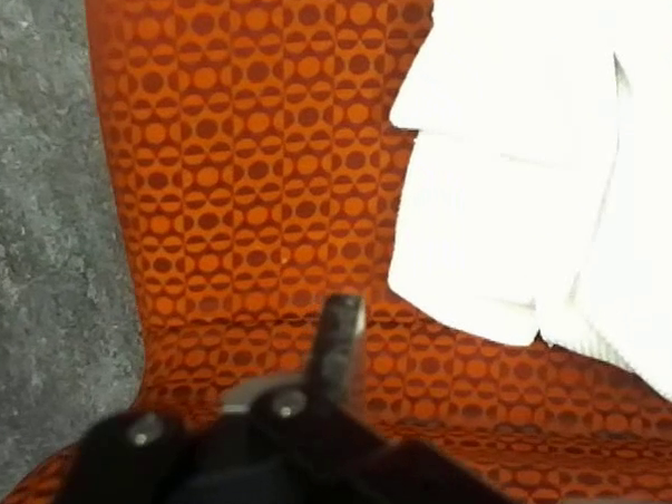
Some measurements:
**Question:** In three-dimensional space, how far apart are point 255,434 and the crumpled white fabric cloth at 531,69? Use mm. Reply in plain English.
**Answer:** Estimated: 344 mm.

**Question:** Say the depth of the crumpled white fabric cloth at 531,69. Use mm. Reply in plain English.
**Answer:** 416 mm.

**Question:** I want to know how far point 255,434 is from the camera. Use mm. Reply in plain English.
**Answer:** It's about 113 mm away.

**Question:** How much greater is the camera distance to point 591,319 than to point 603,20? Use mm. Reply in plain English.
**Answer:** Close to 62 mm.

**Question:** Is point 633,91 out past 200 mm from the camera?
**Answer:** Yes

